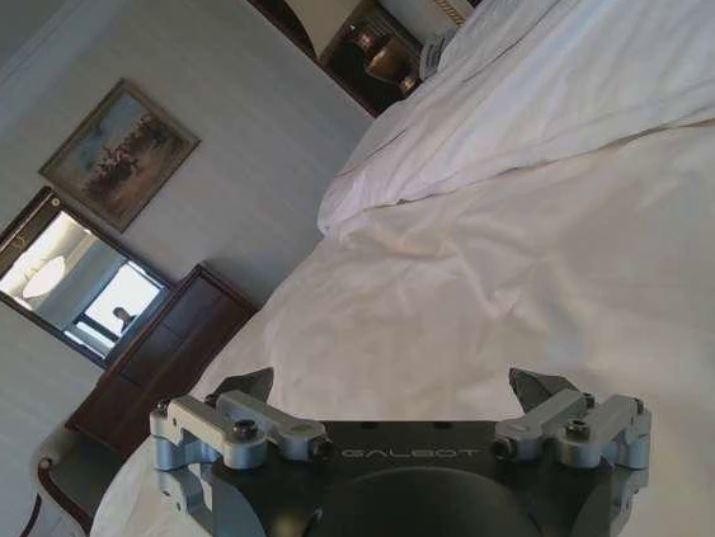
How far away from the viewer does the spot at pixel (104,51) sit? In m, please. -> 3.19 metres from the camera.
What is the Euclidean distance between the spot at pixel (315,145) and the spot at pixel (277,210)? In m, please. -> Estimated: 0.53 metres.
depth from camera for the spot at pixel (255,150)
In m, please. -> 3.43 metres or so.
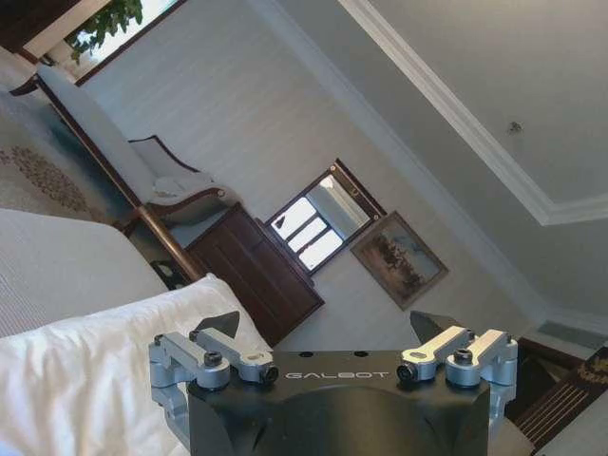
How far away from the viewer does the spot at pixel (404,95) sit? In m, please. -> 3.05 metres from the camera.
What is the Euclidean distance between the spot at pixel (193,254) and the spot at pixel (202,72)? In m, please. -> Estimated: 1.92 metres.
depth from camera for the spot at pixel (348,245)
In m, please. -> 3.72 metres or so.
